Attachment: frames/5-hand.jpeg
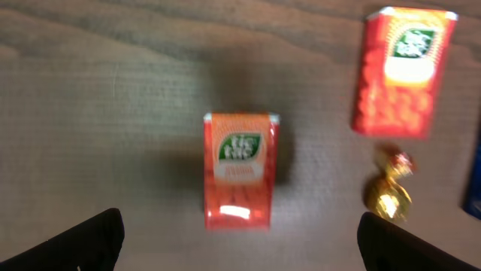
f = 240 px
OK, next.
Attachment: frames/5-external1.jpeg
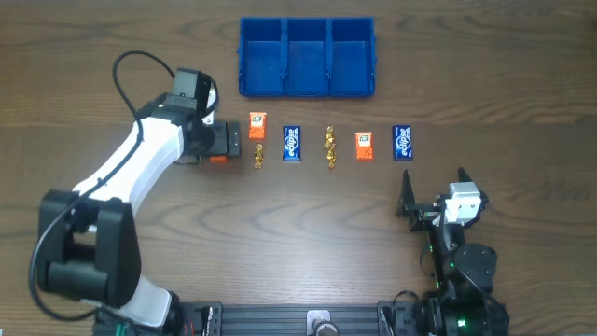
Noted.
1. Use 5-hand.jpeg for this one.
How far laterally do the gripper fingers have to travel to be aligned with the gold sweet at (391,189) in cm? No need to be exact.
9 centimeters right
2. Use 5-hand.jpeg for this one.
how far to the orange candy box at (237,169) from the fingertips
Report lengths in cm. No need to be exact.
4 centimeters
